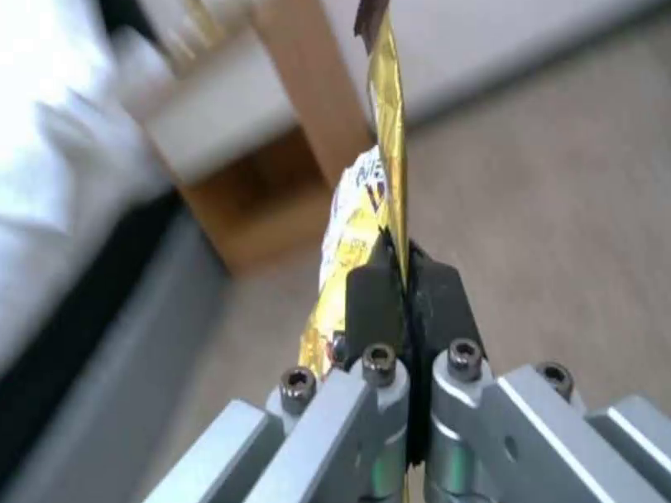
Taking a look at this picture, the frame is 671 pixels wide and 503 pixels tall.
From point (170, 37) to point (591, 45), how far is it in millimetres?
1152

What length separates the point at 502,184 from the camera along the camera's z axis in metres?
0.826

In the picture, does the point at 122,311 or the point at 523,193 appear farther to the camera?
the point at 122,311

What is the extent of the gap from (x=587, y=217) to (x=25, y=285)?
3.251 feet

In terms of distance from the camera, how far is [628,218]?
614 mm

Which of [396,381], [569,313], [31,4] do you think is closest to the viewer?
[396,381]

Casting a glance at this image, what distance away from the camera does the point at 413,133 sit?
115.8 cm

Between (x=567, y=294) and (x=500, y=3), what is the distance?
621 mm

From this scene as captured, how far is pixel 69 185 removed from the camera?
77.1 cm

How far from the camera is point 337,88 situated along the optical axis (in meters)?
1.057

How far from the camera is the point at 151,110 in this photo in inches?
37.32

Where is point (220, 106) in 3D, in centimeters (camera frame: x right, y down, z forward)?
(-24.9, -23.8, 89.8)

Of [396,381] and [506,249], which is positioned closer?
[396,381]

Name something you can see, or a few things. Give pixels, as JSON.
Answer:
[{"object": "wrapper", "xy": [382, 126]}]

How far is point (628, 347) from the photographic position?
1.633ft

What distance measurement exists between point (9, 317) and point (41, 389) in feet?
0.365

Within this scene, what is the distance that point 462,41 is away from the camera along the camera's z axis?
1.021 meters

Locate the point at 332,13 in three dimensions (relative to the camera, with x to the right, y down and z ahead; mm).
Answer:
(-7, -477, 1082)
